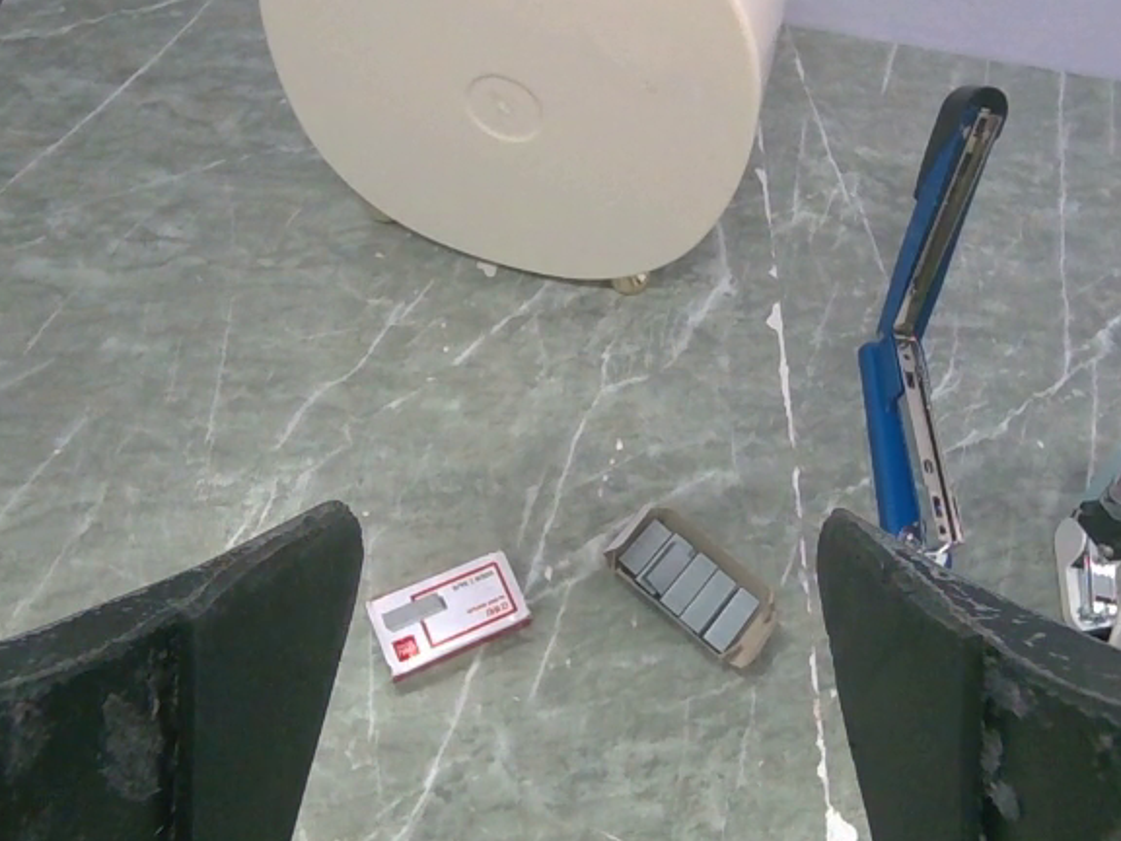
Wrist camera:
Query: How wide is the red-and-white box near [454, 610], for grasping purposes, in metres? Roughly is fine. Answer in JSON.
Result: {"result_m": 0.04}
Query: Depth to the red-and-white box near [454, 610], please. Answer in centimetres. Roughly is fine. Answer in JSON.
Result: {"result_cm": 39}
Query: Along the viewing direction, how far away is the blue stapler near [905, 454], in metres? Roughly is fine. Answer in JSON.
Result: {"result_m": 0.47}
